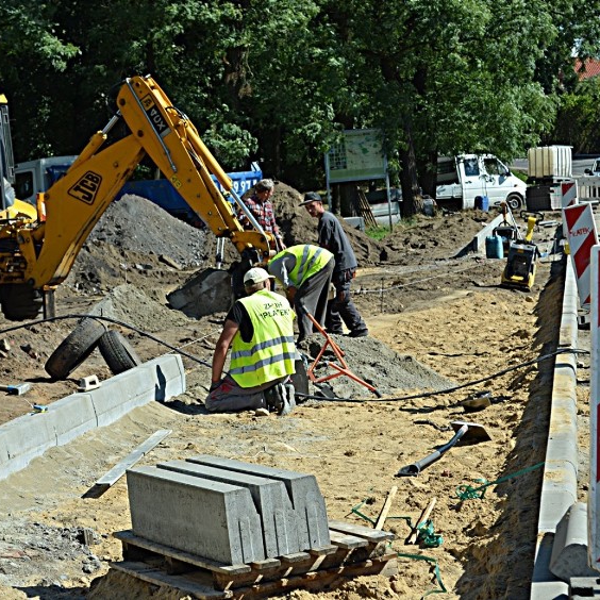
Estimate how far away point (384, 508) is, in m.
8.04
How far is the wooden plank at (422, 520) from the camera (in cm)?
784.4
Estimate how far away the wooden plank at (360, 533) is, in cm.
659.8
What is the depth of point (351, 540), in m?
6.41
